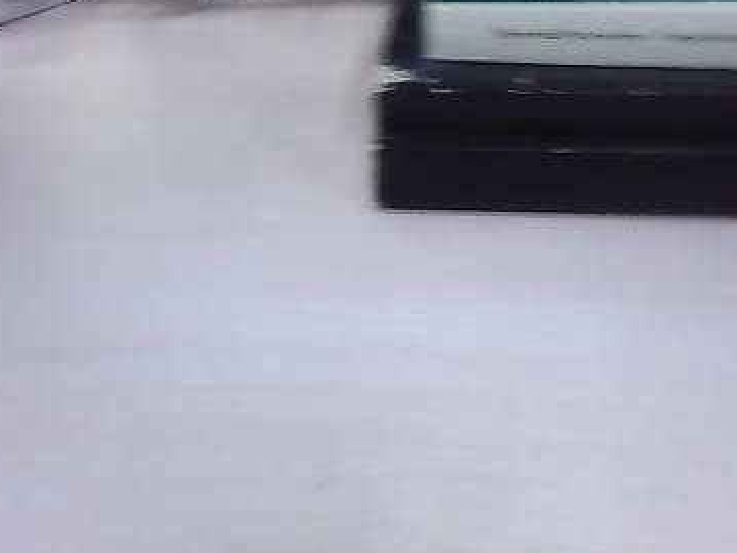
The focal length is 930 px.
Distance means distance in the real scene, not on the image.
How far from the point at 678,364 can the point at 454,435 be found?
0.08 metres

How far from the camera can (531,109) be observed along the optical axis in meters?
0.35

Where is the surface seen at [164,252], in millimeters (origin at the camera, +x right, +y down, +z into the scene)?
(-77, -9, 357)

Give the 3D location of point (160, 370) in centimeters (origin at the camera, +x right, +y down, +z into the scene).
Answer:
(-6.7, 3.0, 30.4)

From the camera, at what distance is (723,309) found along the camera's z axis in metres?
0.31

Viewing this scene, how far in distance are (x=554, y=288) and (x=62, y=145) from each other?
0.23m

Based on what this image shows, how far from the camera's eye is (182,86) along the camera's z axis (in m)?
0.47

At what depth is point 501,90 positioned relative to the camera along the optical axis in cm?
35.2

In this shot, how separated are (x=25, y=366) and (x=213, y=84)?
207 millimetres

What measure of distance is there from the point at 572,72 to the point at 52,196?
216mm

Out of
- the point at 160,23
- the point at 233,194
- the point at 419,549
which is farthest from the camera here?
the point at 160,23

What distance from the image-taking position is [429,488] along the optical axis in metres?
0.26

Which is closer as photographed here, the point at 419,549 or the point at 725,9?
the point at 419,549

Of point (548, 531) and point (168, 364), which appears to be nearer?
point (548, 531)

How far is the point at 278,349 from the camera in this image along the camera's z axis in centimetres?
30.8

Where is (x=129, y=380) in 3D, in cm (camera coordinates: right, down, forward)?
(-7.5, 3.3, 30.1)

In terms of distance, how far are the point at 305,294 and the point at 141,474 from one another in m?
0.09

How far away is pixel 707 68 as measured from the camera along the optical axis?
35.4 cm

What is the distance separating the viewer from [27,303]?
1.102ft

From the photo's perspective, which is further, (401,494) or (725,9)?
(725,9)

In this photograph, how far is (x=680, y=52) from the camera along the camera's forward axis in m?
0.35

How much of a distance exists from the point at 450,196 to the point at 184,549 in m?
0.18

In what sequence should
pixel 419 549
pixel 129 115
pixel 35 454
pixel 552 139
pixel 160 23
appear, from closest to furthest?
pixel 419 549, pixel 35 454, pixel 552 139, pixel 129 115, pixel 160 23
